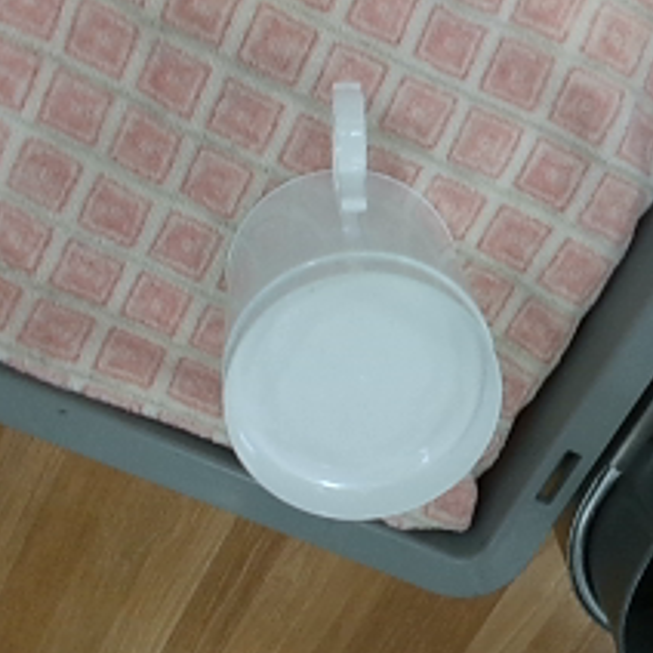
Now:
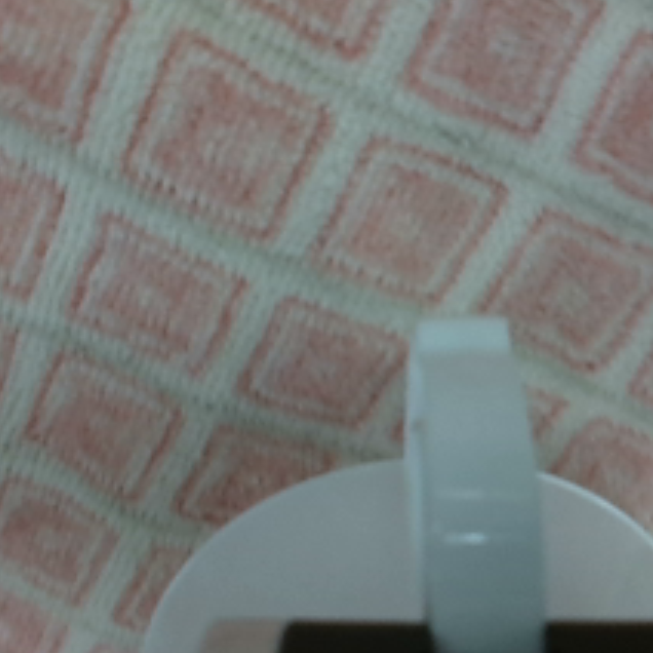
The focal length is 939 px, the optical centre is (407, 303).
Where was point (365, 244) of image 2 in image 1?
[333, 86]
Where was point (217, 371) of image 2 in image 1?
[269, 149]
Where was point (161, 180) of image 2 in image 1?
[251, 58]
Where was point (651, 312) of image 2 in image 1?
[453, 118]
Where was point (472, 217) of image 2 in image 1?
[376, 74]
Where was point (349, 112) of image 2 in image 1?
[326, 28]
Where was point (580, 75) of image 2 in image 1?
[416, 15]
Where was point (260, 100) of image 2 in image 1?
[291, 23]
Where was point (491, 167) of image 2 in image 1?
[383, 53]
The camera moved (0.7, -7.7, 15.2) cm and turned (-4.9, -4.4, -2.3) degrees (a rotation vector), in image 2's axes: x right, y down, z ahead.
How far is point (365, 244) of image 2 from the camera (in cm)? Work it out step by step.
In image 1: (333, 86)
Lens distortion: small
Without the rotation = (333, 86) rotated by (4.9, 4.4, 2.3) degrees = (415, -1)
Parallax in y = -1 - 244 = -245 px
Pixels from centre = -1 - 303 = -304 px
Depth = (focal length · move down - pixels from centre · move ahead) / parallax = (939 · (-7.7) - (-304) · 15.2) / (-245) = (-7230.3 - (-4620.8)) / (-245) = -2609.5 / (-245) = 10.7 cm
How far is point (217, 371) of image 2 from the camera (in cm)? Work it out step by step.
In image 1: (269, 149)
Lens distortion: small
Without the rotation = (269, 149) rotated by (4.9, 4.4, 2.3) degrees = (348, 63)
Parallax in y = 63 - 371 = -308 px
Pixels from centre = 63 - 303 = -240 px
Depth = (focal length · move down - pixels from centre · move ahead) / parallax = (939 · (-7.7) - (-240) · 15.2) / (-308) = (-7230.3 - (-3648)) / (-308) = -3582.3 / (-308) = 11.6 cm
